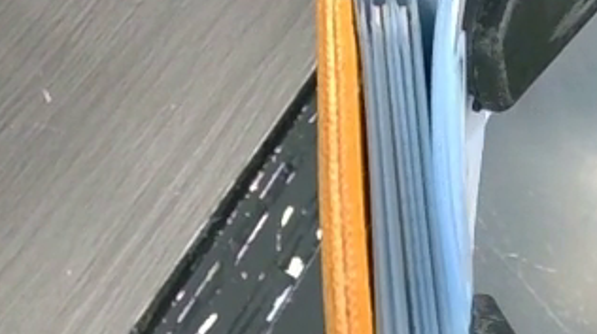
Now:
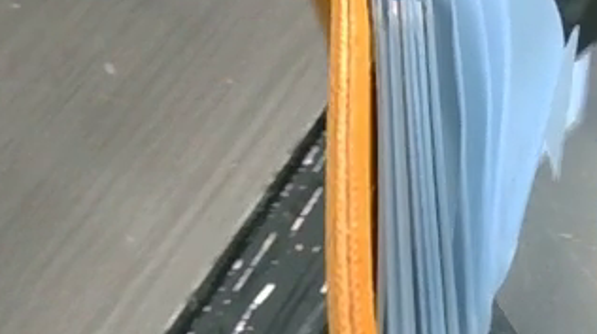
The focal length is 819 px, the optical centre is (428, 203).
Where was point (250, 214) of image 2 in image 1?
[194, 242]
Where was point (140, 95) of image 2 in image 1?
[79, 122]
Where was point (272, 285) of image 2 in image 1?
[216, 315]
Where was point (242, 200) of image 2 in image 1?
[186, 229]
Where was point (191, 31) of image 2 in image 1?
[133, 54]
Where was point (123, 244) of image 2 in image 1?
[61, 278]
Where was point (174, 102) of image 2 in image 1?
[115, 129]
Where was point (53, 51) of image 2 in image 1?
out of view
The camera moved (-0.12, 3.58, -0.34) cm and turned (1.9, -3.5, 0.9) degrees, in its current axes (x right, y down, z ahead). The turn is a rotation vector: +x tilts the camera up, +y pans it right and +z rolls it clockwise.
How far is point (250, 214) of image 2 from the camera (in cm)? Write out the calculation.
Match in image 1: (194, 242)
Lens distortion: small
Corrected for the turn = (194, 242) rotated by (-1.9, 3.5, -0.9) degrees = (248, 272)
Shift in y = 272 − 214 = 58 px
Pixels from centre = 272 − 203 = 69 px
Depth = (focal length × move down − pixels from centre × move ahead) ÷ shift = (819 × 3.58 − 69 × (-0.34)) ÷ 58 = (2932.02 − (-23.46)) ÷ 58 = 2955.48 ÷ 58 = 51.0 cm
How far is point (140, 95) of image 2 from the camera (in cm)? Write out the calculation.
Match in image 1: (79, 122)
Lens distortion: small
Corrected for the turn = (79, 122) rotated by (-1.9, 3.5, -0.9) degrees = (137, 156)
Shift in y = 156 − 95 = 61 px
Pixels from centre = 156 − 203 = -47 px
Depth = (focal length × move down − pixels from centre × move ahead) ÷ shift = (819 × 3.58 − (-47) × (-0.34)) ÷ 61 = (2932.02 − 15.98) ÷ 61 = 2916.04 ÷ 61 = 47.8 cm
